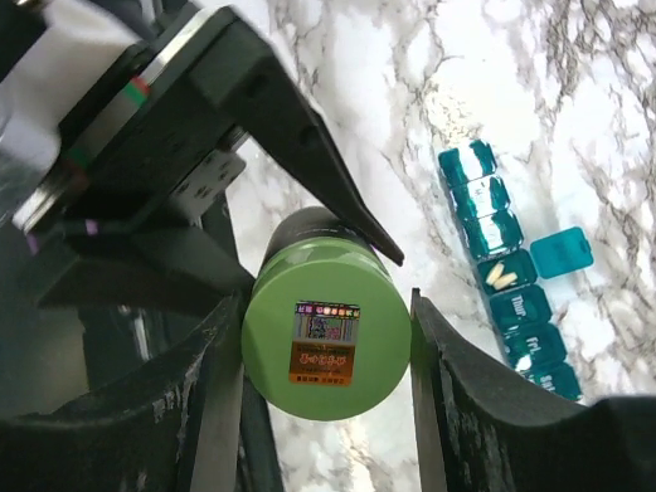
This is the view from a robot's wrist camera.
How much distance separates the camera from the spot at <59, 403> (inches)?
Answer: 17.8 in.
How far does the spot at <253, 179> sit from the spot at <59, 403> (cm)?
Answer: 26.6 cm.
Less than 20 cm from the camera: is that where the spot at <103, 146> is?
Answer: Yes.
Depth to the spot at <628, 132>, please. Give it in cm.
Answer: 36.3 cm.
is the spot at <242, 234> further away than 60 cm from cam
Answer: No.
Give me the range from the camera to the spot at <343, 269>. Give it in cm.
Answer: 13.7 cm.
